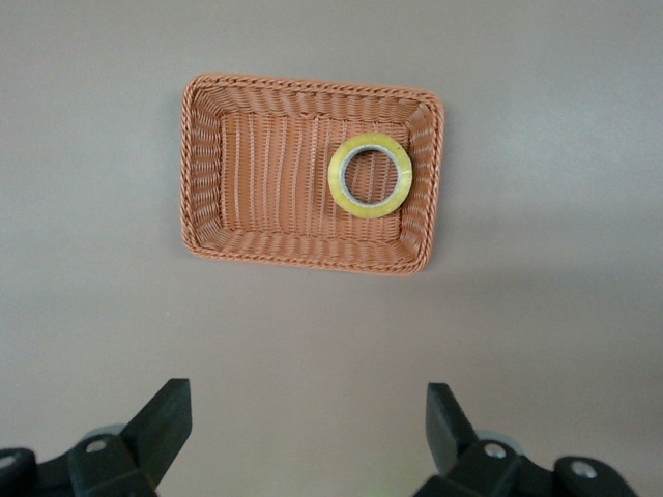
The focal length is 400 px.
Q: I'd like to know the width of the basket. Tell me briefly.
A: For the basket, the width is 0.241m.
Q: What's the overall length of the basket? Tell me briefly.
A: At full length, the basket measures close to 0.344m.
